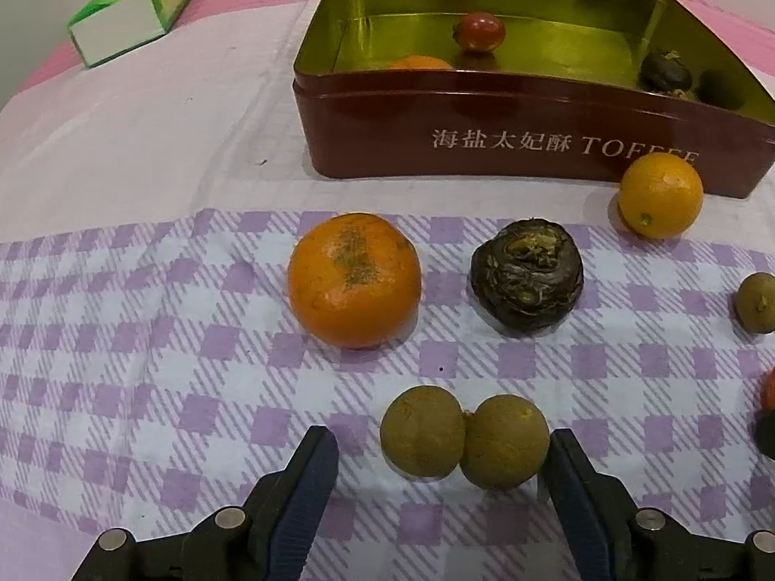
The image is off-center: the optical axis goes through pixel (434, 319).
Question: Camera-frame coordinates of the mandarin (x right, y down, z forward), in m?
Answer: [-0.023, -0.012, 0.114]

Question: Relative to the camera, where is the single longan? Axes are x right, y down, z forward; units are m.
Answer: [0.125, -0.009, 0.131]

